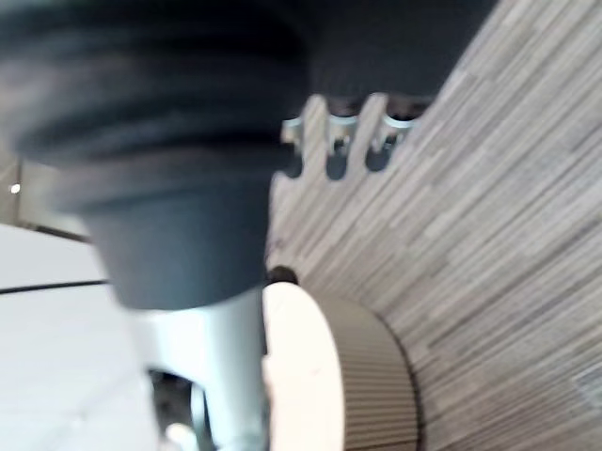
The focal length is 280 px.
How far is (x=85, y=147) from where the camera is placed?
0.166 ft

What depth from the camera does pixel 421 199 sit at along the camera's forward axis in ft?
2.613

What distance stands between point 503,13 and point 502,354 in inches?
32.90

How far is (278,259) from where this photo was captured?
1.418 m

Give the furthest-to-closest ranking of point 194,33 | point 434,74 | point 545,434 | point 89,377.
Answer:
point 89,377 → point 545,434 → point 434,74 → point 194,33

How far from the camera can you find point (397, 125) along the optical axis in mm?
120

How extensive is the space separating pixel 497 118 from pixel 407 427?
2.404 ft

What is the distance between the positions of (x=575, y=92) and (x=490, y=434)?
0.682 m

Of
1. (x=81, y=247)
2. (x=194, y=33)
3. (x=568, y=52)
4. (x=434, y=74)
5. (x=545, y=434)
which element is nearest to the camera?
(x=194, y=33)

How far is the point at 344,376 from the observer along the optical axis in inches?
21.86

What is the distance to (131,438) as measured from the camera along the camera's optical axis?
79.8 cm

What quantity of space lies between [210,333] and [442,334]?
0.699 metres

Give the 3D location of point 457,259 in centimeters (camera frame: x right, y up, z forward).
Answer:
(38.4, -5.4, 66.4)

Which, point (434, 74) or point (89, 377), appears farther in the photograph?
point (89, 377)

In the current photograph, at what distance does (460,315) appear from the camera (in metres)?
0.624

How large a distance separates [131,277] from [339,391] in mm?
542

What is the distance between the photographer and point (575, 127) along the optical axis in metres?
0.539

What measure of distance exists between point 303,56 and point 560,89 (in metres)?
0.804

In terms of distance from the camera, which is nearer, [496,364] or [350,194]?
[496,364]

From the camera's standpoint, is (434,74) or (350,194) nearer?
(434,74)

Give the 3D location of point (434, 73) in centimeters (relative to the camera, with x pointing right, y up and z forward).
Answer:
(3.7, 4.3, 7.5)

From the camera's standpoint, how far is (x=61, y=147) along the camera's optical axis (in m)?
0.049

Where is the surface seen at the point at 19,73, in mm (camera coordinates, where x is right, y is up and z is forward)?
(-43, 25, 43)
